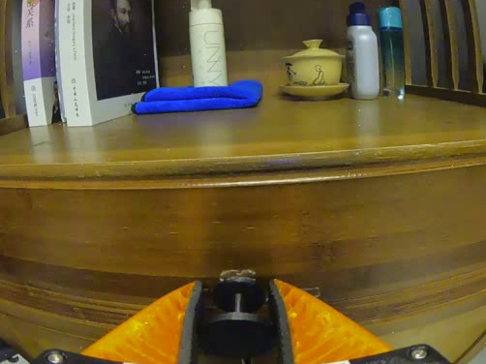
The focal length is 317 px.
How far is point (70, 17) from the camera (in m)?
0.268
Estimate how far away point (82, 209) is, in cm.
15.3
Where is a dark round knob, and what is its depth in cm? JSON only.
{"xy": [236, 319], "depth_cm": 11.3}
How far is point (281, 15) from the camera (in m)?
0.461
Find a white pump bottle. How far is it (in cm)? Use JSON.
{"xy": [207, 34], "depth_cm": 37.0}
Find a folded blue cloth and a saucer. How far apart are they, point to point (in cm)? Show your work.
Folded blue cloth: at (201, 98), depth ~ 34.8 cm
Saucer: at (316, 92), depth ~ 36.4 cm
Difference in the image plane ~ 13.4 cm
Depth difference = 36.4 - 34.8 = 1.6 cm
Total distance = sqrt(difference in the image plane**2 + depth difference**2) = sqrt(13.4**2 + 1.6**2) = 13.5 cm
